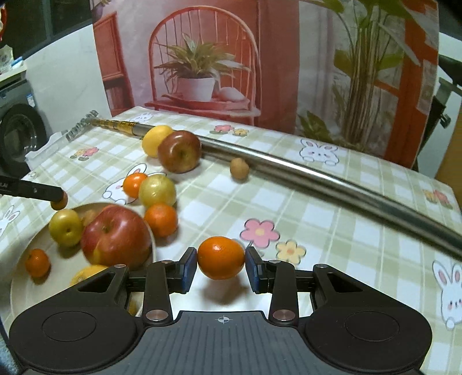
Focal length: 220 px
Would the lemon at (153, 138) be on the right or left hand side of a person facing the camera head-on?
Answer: right
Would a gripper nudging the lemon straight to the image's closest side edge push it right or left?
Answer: left
